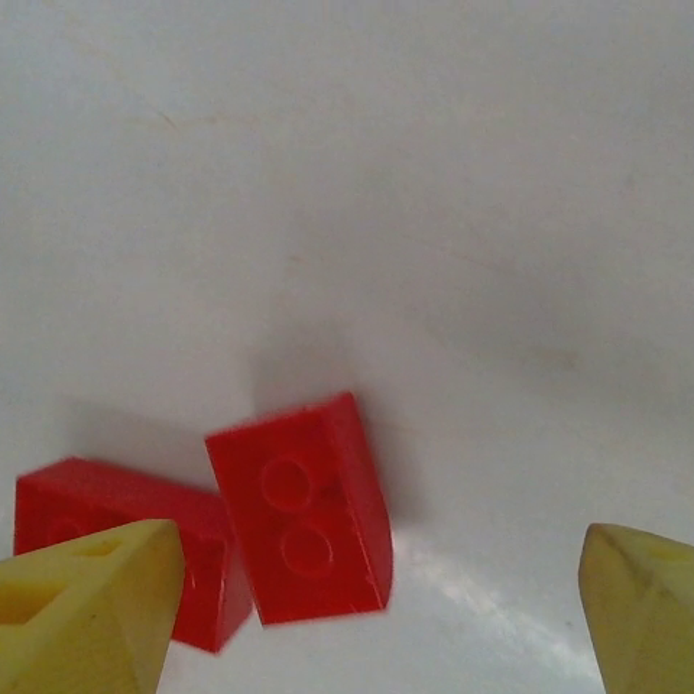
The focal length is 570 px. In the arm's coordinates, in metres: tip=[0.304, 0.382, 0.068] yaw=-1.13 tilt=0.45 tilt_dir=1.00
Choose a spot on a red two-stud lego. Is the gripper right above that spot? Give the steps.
Red two-stud lego: pixel (302, 509)
Spot straight below the gripper: (431, 463)
Offset right in the image ≈ -0.026 m
Offset up in the image ≈ -0.006 m
Image right, in the arm's axes = (cos(yaw), sin(yaw)) = (cos(-1.13), sin(-1.13)) = (0.427, -0.904)
Image up, in the arm's axes = (-sin(yaw), cos(yaw)) = (0.904, 0.427)
Move = offset right × image right + offset up × image up = -0.026 × (0.427, -0.904) + (-0.006) × (0.904, 0.427) = (-0.017, 0.021) m
Target = tip + move = (0.304, 0.382) + (-0.017, 0.021) = (0.287, 0.403) m
Distance to move = √((-0.017)² + 0.021²) = 0.027 m
Lined up (within 0.02 m)? 0.027 ≥ 0.02, so no
